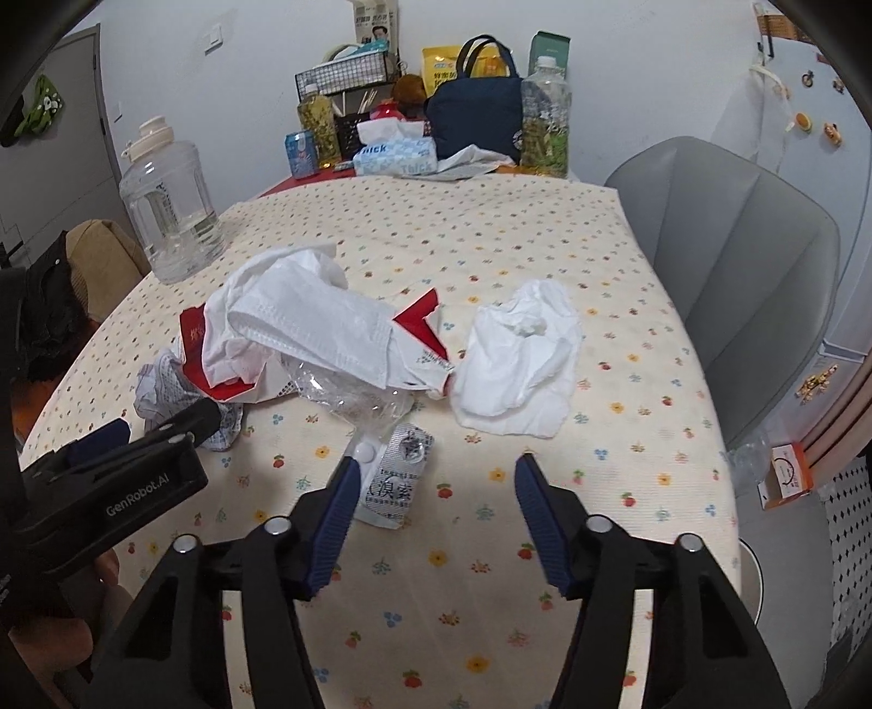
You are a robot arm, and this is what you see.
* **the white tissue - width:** 2.6 inches
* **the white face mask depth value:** 5.4 inches
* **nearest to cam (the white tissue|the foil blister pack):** The foil blister pack
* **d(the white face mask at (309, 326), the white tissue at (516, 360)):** 4.1 inches
